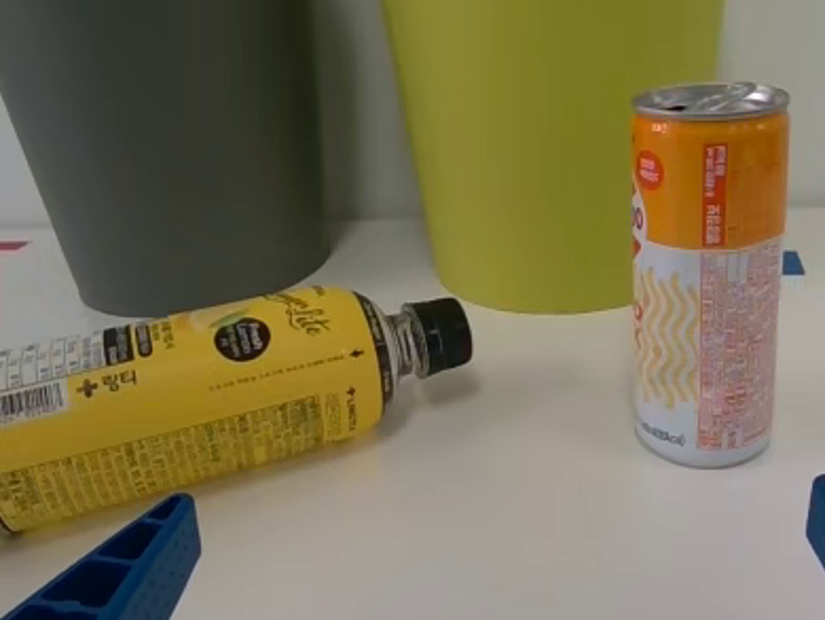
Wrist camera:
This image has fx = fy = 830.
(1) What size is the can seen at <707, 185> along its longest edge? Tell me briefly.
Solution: Approximately 14 cm.
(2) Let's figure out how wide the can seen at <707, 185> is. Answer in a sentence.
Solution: I'd put it at 5 cm.
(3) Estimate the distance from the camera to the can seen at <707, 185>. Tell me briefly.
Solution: Close to 26 cm.
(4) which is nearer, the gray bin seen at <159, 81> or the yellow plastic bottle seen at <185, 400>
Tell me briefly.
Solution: Looks like the yellow plastic bottle.
